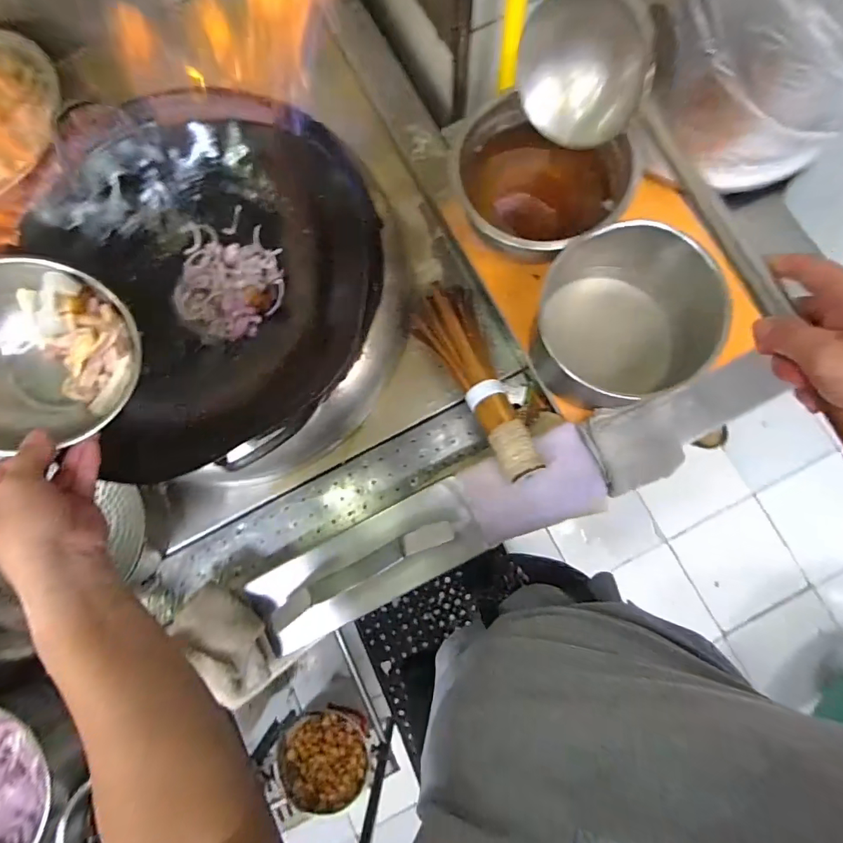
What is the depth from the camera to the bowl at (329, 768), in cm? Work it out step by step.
Edge pixels: (326, 707), (326, 815)
Real size across the view ≈ 23.8 cm
Size in the image = 815 − 707 = 108 px
Focal length ≈ 450 px
Distance from the camera = focal length × real size ÷ size in the image = 450 × 23.8 ÷ 108 = 99.2 cm
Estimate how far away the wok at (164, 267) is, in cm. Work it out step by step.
Edge pixels: (154, 95), (289, 436)
Real size across the view ≈ 43.9 cm
Size in the image = √((289 − 154)² + (436 − 95)²) = 367 px
Distance from the camera = focal length × real size ÷ size in the image = 450 × 43.9 ÷ 367 = 53.8 cm
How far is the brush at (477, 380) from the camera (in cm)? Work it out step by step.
Edge pixels: (428, 288), (515, 481)
Real size across the view ≈ 26.9 cm
Size in the image = √((515 − 428)² + (481 − 288)²) = 212 px
Distance from the camera = focal length × real size ÷ size in the image = 450 × 26.9 ÷ 212 = 57.1 cm
